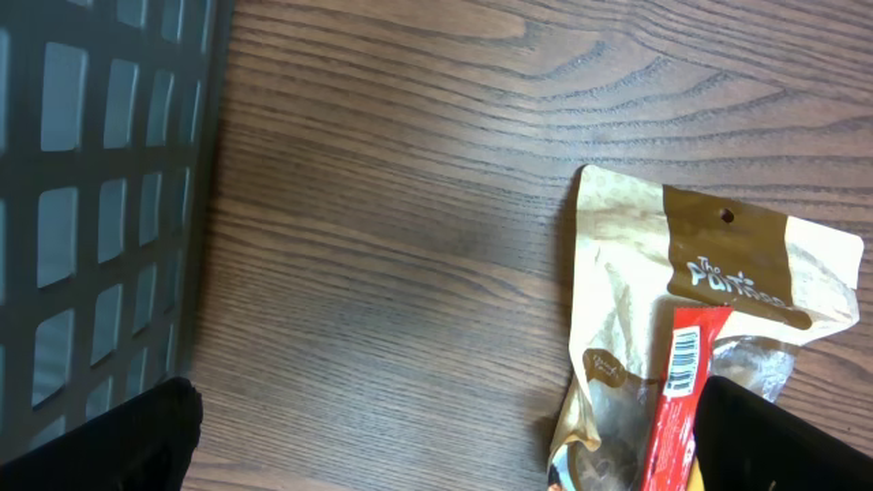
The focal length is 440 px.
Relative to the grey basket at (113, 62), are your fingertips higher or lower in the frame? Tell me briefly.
In the frame, the fingertips appear lower than the grey basket at (113, 62).
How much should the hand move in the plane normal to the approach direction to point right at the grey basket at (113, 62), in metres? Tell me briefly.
Go 0.103 metres left and 0.064 metres up.
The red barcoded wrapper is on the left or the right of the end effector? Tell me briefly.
The answer is right.
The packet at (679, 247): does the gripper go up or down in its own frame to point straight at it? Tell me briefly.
You'd move down.
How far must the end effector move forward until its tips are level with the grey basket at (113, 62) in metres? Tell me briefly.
0.081 metres forward.
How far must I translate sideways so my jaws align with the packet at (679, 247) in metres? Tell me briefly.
Approximately 0.116 metres right.
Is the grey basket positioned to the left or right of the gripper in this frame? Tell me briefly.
Left, as far as I can tell.
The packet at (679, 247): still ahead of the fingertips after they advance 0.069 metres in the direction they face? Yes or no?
yes
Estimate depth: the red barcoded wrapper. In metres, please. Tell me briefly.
The camera is 0.199 metres from the red barcoded wrapper.
